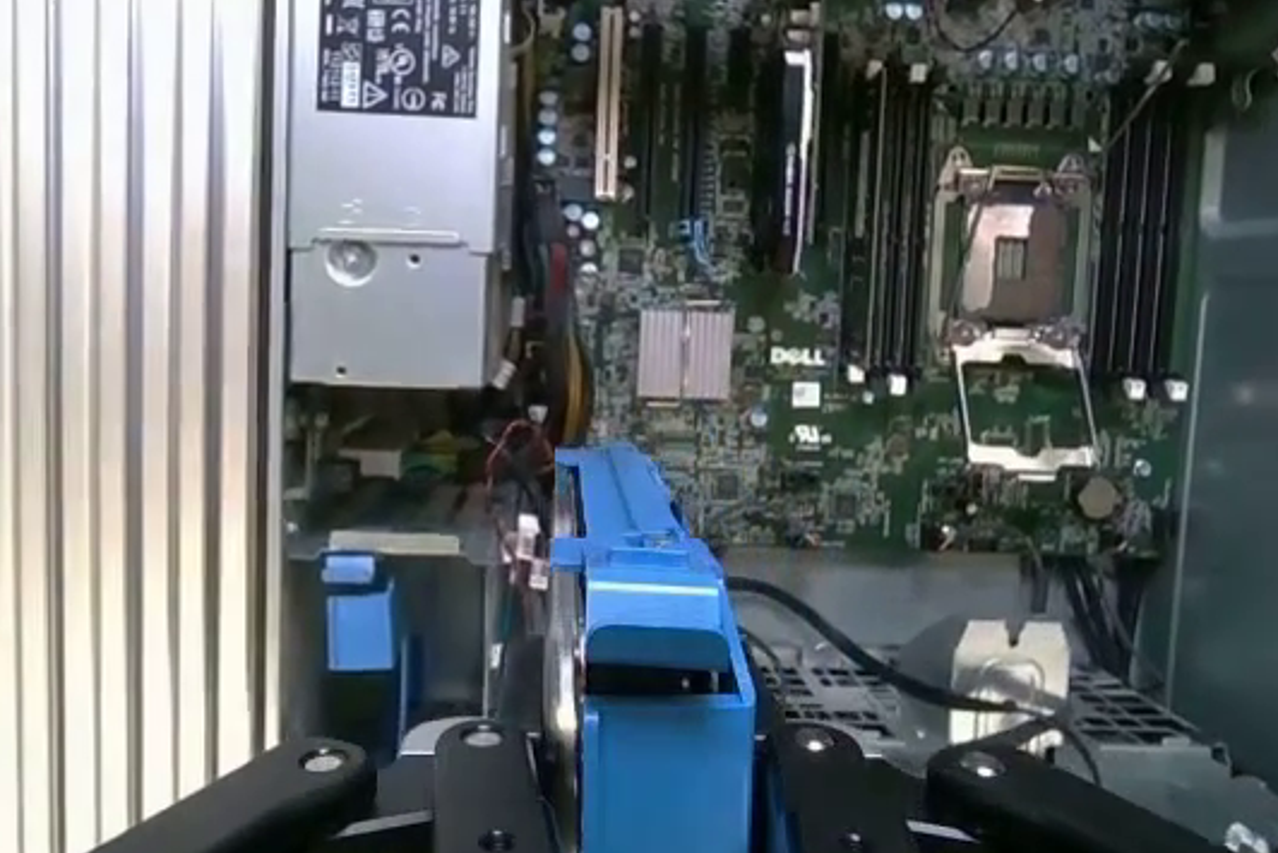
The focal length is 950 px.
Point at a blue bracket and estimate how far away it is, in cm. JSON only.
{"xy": [664, 755], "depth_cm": 11.0}
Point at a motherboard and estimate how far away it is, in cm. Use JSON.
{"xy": [868, 181], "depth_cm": 43.8}
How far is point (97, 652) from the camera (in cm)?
47.5
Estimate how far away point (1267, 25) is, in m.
0.409
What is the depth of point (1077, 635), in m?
0.476
